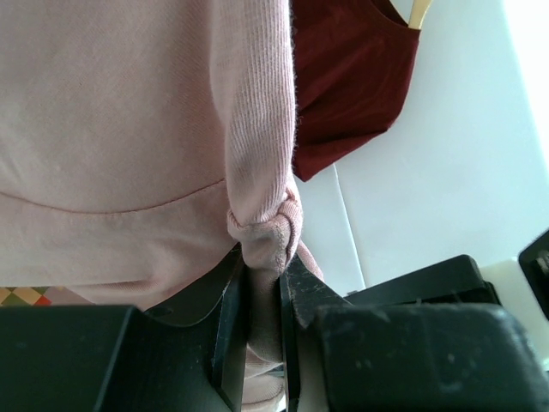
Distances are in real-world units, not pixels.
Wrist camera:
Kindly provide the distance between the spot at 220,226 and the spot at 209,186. That's roughly 0.020 m.
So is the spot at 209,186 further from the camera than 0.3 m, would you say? No
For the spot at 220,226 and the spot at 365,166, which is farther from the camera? The spot at 365,166, I'd say.
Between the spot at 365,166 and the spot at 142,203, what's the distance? It's about 0.633 m.
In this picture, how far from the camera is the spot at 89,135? 0.160 m or so.
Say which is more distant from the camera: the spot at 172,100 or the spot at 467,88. The spot at 467,88, by depth.
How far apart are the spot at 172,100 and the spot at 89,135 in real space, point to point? About 0.047 m.
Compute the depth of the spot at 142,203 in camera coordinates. Close to 0.169 m.
